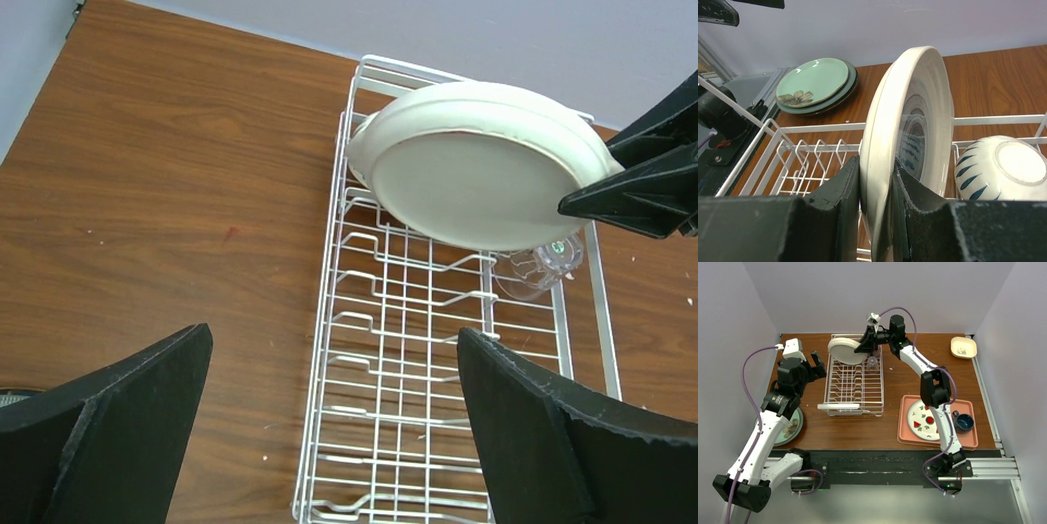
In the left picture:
the spot at pixel 194,234 depth estimate: 442 mm
distance between the spot at pixel 624,171 and the dish rack near 436,362: 256 mm
the dish rack near 436,362 distance from lens: 445 mm
viewer distance to the spot at pixel 76,503: 76 mm
the spot at pixel 624,171 depth (from camera): 262 mm
camera-to-spot at pixel 222,407 distance: 388 mm
camera-to-spot at pixel 95,90 distance: 478 mm
estimated depth of the spot at pixel 126,442: 92 mm
